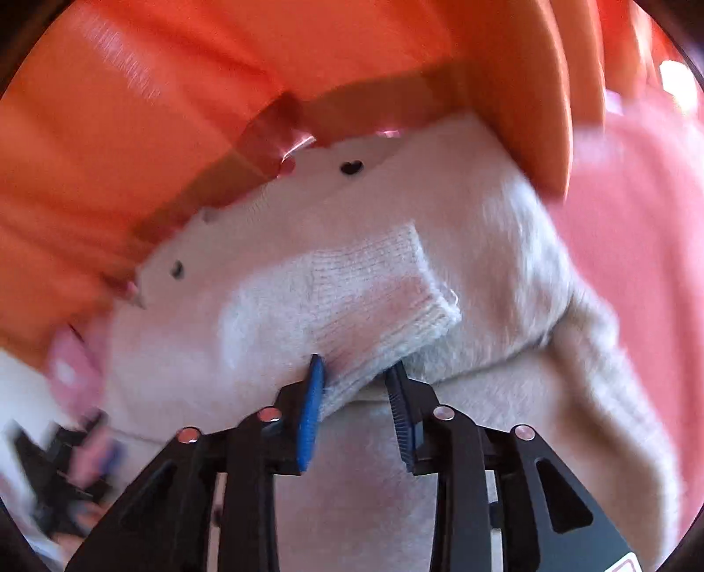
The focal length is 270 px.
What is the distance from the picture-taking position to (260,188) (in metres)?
0.233

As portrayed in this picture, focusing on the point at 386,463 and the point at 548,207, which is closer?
the point at 386,463

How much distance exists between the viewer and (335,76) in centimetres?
13.1

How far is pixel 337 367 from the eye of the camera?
115 millimetres

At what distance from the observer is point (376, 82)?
5.30 inches

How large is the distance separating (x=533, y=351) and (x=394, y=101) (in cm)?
17.3

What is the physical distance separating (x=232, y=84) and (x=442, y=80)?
15.7cm

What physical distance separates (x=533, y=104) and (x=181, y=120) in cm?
24.7

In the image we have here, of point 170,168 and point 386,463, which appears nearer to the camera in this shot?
point 386,463

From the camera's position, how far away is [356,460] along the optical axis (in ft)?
0.335

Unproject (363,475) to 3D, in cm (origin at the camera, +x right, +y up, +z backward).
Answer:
(0.4, -7.4, -9.7)

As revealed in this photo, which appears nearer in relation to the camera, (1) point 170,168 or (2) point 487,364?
(2) point 487,364

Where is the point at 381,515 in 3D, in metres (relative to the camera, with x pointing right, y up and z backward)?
(0.011, -0.087, -0.082)

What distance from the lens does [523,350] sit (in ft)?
0.357

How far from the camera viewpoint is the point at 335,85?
0.138m

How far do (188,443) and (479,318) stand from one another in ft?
0.404

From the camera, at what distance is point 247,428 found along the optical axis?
0.232ft
